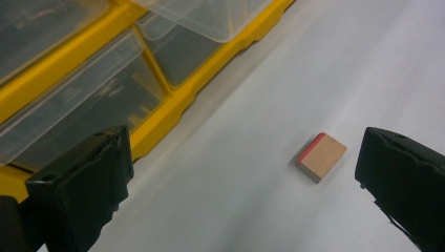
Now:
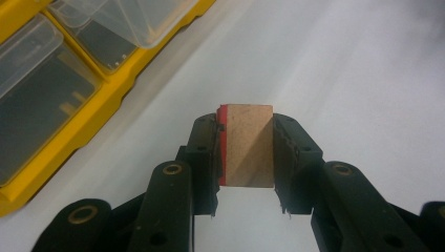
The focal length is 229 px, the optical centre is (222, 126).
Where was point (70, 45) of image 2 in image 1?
[146, 58]
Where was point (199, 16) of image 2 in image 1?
[257, 41]
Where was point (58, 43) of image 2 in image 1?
[137, 54]
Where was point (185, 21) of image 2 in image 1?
[244, 44]
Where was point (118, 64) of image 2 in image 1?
[182, 80]
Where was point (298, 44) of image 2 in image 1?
[362, 63]
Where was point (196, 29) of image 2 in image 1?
[254, 53]
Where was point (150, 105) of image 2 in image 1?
[207, 121]
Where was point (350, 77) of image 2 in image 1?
[429, 94]
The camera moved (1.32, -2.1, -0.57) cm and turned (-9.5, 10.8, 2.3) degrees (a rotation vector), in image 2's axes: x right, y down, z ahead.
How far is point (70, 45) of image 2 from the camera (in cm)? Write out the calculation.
Match in image 1: (146, 58)
Lens distortion: small
With the camera's turn undone = (146, 58) rotated by (9.5, -10.8, -2.3) degrees = (82, 10)
Parallax in y = 10 - 45 = -35 px
Pixels from centre = 10 - 126 = -116 px
Depth = (focal length × move down - pixels from centre × move ahead) / parallax = (229 × (-2.1) - (-116) × (-0.57)) / (-35) = (-480.9 - 66.12) / (-35) = -547.02 / (-35) = 15.6 cm
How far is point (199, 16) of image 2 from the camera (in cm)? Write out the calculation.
Match in image 1: (257, 41)
Lens distortion: small
With the camera's turn undone = (257, 41) rotated by (9.5, -10.8, -2.3) degrees = (210, -5)
Parallax in y = -5 - 16 = -21 px
Pixels from centre = -5 - 126 = -131 px
Depth = (focal length × move down - pixels from centre × move ahead) / parallax = (229 × (-2.1) - (-131) × (-0.57)) / (-21) = (-480.9 - 74.67) / (-21) = -555.57 / (-21) = 26.5 cm
